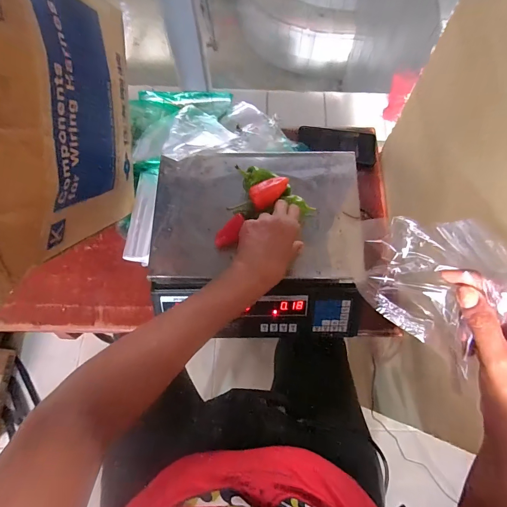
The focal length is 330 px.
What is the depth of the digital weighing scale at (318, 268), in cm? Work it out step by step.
Opposite edges: (150, 244), (362, 244)
Real size: about 36.7 cm
Size in pixels = 362 - 150 = 212 px
Depth = focal length * real size / size in pixels = 330 * 36.7 / 212 = 57.1 cm
